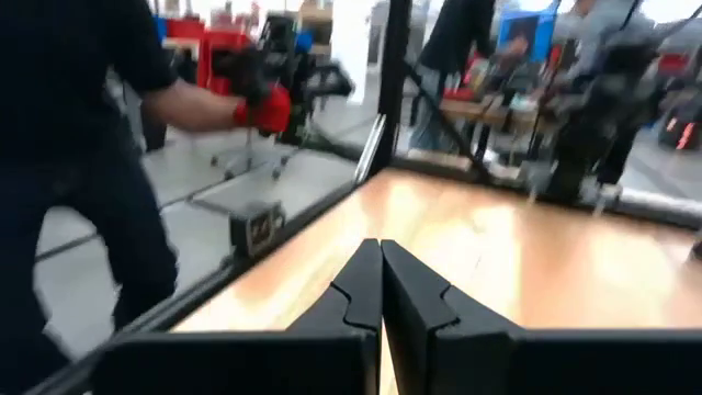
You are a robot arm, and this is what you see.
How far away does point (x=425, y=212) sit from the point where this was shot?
Depth: 58.4 centimeters.
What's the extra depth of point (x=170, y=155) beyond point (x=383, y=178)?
Looks like 256.6 centimeters.
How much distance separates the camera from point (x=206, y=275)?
Estimated at 37.8 centimeters.
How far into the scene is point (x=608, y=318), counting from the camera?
Looks like 37.0 centimeters.
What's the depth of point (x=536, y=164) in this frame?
Around 66.6 centimeters.
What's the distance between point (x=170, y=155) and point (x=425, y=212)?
Roughly 326.5 centimeters in a straight line.
